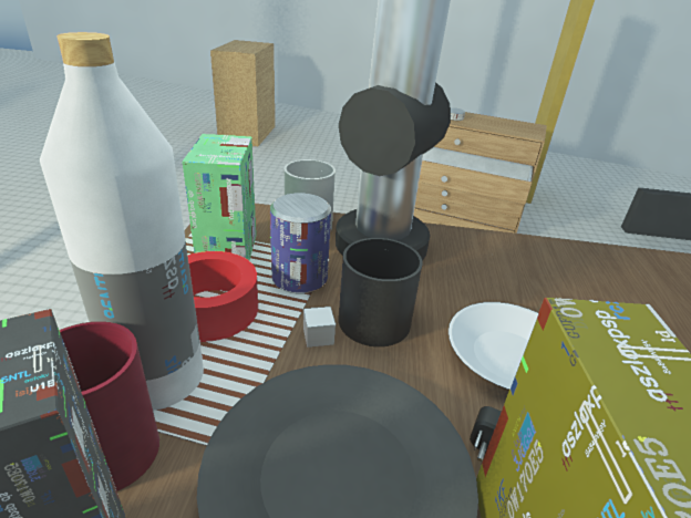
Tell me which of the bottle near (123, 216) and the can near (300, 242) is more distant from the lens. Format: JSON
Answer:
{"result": "can"}
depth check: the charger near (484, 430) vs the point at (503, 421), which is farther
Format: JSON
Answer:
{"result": "charger near (484, 430)"}
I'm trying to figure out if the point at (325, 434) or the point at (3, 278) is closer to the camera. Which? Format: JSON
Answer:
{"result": "point at (325, 434)"}
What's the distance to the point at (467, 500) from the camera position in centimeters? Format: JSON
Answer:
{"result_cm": 36.3}
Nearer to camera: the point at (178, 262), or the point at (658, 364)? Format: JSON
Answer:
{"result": "point at (658, 364)"}
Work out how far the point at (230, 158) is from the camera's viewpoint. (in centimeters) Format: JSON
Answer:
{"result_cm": 55.2}
